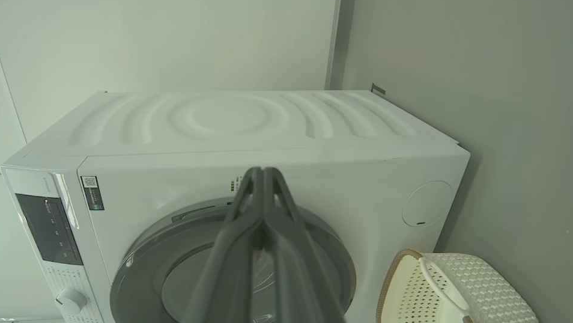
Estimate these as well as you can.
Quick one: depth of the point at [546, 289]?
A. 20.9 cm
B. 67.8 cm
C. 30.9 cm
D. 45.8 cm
D
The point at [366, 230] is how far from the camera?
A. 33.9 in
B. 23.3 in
B
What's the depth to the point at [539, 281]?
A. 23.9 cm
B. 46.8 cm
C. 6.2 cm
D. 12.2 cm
B
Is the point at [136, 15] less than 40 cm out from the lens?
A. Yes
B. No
B
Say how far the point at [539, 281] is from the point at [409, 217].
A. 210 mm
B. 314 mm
A
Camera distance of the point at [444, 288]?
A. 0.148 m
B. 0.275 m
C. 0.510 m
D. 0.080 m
C
